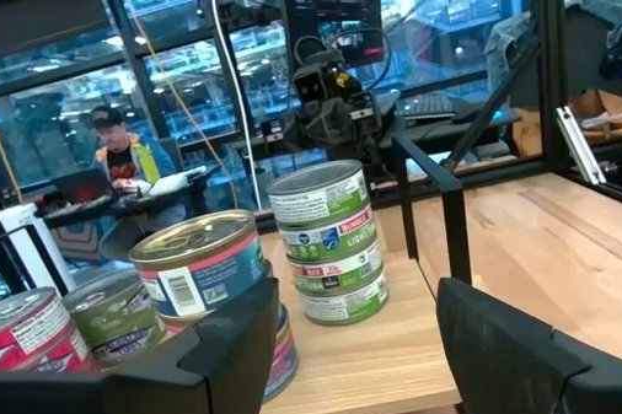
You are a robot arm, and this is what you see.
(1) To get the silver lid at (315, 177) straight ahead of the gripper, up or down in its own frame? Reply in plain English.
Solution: To aim directly at the silver lid at (315, 177), the end effector must shift, in its own frame, down.
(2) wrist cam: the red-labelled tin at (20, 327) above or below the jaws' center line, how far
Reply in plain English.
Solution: In end-effector coordinates, the vertical delta from the gripper's pointing axis to the red-labelled tin at (20, 327) is 0.110 m down.
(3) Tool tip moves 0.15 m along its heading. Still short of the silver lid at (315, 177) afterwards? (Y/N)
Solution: Y
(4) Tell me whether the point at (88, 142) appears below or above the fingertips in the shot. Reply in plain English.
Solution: In the shot, the point at (88, 142) is above the fingertips.
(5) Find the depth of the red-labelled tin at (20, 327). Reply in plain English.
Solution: From where the picture was taken, the red-labelled tin at (20, 327) is about 0.282 m away.
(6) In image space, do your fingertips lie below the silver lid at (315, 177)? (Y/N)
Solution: Y.
